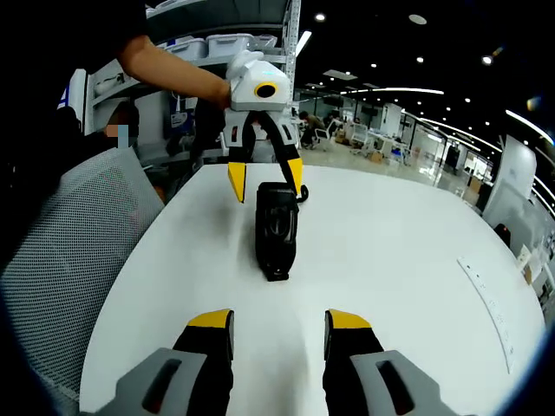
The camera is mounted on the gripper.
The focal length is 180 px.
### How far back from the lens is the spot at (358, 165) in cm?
Roughly 321.9 cm.

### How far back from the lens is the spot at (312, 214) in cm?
Roughly 31.9 cm.

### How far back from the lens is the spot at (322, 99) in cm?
Roughly 449.8 cm.

